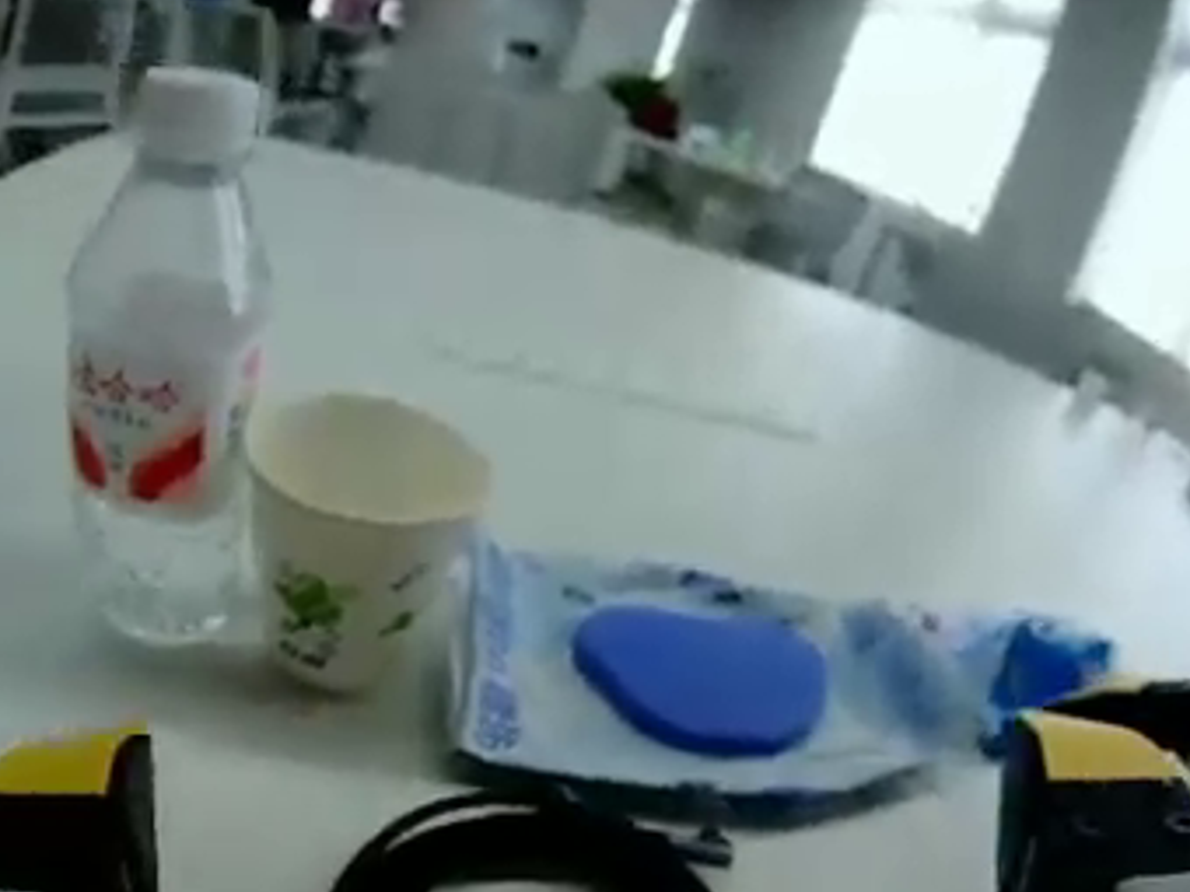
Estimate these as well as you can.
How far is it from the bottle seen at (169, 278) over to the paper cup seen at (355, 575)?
The actual distance between the bottle seen at (169, 278) and the paper cup seen at (355, 575) is close to 3.7 inches.
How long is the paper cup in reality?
Measured end to end, the paper cup is approximately 3.6 inches.
